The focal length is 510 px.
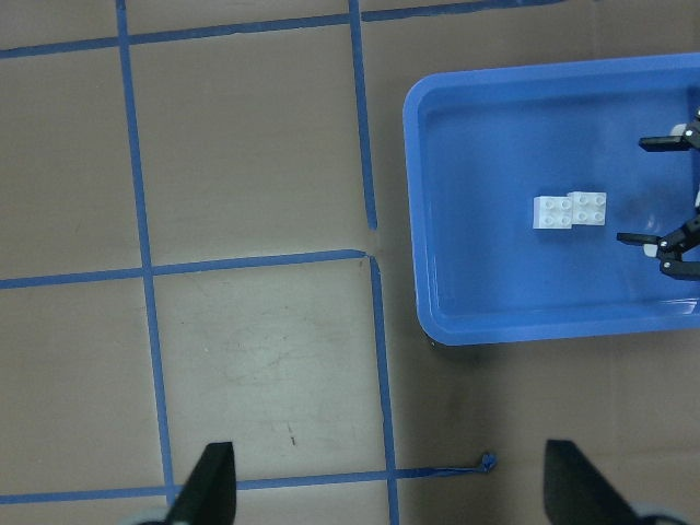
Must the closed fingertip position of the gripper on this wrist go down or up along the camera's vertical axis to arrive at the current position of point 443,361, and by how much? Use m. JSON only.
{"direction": "down", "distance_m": 0.045}

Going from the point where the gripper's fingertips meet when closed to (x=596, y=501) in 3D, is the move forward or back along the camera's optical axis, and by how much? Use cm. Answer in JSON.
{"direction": "back", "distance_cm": 4.6}

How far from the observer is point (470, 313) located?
0.53 m

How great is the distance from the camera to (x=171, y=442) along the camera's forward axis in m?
0.55

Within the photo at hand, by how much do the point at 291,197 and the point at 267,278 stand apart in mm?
89

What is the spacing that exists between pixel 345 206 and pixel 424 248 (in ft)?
0.32

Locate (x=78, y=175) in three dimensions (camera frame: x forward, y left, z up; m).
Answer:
(0.538, 0.292, 0.095)

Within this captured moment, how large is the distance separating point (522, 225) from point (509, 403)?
0.19 meters

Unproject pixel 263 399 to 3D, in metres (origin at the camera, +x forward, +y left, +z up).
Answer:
(0.545, 0.097, -0.145)

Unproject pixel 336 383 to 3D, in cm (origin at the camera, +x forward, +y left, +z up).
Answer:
(54.2, 1.8, -12.7)

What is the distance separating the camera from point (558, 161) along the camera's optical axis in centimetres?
52.2

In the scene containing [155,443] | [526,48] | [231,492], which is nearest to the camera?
[231,492]

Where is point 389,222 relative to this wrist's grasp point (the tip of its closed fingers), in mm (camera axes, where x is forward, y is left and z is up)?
(371, -26, 102)

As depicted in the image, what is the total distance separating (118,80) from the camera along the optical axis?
0.53 meters

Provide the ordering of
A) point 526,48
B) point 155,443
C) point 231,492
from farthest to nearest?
1. point 155,443
2. point 526,48
3. point 231,492

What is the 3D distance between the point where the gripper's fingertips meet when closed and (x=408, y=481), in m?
0.43

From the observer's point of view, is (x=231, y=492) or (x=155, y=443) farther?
(x=155, y=443)

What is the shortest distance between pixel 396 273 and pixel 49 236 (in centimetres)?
37.3

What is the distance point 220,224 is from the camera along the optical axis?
53.7 cm

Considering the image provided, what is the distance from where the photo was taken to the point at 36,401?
553 millimetres

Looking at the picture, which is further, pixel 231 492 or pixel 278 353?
pixel 278 353

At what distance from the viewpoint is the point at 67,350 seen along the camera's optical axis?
0.55 meters

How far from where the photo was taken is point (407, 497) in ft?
1.79

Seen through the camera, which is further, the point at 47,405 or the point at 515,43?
the point at 47,405

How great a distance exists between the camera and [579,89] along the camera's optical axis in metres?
0.51

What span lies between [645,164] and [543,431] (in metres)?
0.30

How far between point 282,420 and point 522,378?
0.849 feet
